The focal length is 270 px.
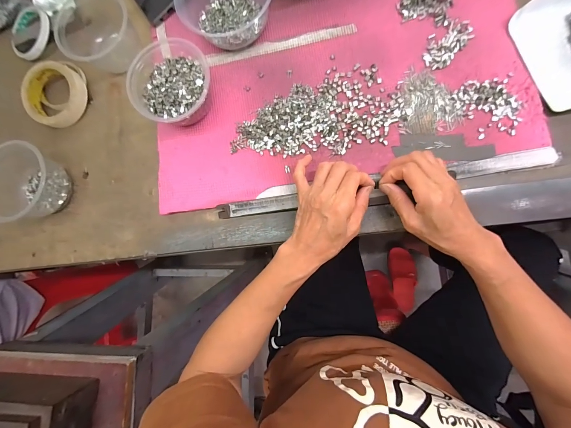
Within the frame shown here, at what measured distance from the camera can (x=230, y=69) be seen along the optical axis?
40.3 centimetres

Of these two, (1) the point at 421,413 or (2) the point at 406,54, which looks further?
(2) the point at 406,54

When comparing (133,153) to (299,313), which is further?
(299,313)

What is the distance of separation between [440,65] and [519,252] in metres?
0.415

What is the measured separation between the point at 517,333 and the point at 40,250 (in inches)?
25.95

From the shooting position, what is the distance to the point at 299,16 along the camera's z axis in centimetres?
39.8

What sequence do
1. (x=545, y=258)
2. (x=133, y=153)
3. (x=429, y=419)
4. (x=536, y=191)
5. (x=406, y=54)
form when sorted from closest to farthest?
1. (x=429, y=419)
2. (x=536, y=191)
3. (x=406, y=54)
4. (x=133, y=153)
5. (x=545, y=258)

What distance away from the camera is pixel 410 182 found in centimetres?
29.5

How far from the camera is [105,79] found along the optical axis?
1.451 ft

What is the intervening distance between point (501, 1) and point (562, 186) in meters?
0.260

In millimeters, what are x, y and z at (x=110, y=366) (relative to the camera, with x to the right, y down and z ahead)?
(-276, 242, 419)

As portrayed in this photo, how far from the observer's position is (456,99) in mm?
348

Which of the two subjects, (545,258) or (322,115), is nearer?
(322,115)

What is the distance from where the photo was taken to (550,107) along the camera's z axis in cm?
33.7

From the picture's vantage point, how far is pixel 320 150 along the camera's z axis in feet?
1.212

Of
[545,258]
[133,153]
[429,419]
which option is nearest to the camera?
[429,419]

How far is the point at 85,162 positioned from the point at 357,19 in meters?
0.474

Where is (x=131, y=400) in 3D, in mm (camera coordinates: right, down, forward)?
(-245, 297, 422)

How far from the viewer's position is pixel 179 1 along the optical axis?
35.6 centimetres

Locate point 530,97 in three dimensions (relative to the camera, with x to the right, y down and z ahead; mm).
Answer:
(312, -149, 338)

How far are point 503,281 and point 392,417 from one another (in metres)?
0.181

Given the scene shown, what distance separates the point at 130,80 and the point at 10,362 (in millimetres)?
494

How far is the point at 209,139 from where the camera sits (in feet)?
1.300
